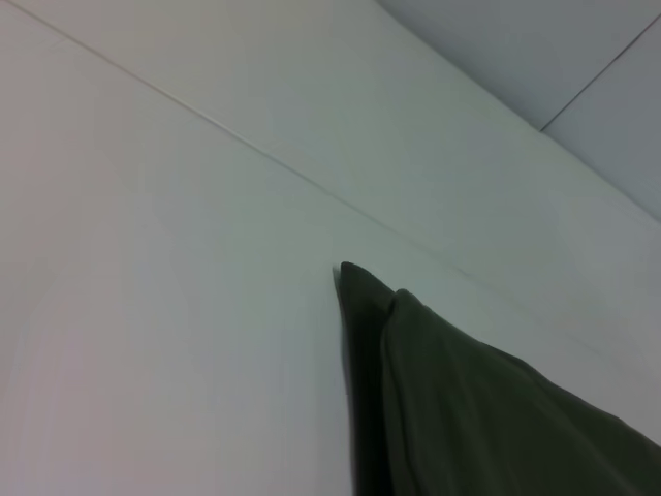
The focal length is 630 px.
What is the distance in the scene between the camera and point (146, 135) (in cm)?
31.6

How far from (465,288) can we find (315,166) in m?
0.133

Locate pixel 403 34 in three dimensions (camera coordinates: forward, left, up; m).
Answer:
(0.869, -0.109, 0.299)

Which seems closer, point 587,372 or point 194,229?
point 194,229

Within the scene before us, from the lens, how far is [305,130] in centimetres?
44.6

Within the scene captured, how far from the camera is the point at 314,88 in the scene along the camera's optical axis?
516 millimetres

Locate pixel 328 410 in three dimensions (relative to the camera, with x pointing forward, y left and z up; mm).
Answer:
(263, -2, -66)

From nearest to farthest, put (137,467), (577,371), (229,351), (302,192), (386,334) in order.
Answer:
(137,467) → (229,351) → (386,334) → (302,192) → (577,371)

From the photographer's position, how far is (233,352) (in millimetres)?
251

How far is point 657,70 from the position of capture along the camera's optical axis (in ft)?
3.212

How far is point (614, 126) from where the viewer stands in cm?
103.3

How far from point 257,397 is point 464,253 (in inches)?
10.81

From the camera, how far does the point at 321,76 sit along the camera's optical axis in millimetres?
545

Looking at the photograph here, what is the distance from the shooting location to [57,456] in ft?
0.587

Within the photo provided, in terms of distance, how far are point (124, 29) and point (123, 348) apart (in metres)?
0.236

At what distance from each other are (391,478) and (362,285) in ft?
0.364

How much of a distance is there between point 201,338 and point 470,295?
23.8 centimetres

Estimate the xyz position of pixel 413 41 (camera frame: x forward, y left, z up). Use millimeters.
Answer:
(880, -125, 293)

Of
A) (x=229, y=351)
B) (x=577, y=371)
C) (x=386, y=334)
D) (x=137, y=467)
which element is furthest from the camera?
(x=577, y=371)

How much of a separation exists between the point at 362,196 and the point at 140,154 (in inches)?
6.75

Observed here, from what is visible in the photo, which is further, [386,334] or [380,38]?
[380,38]

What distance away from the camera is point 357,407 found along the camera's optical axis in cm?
27.6

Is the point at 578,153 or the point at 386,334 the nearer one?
the point at 386,334
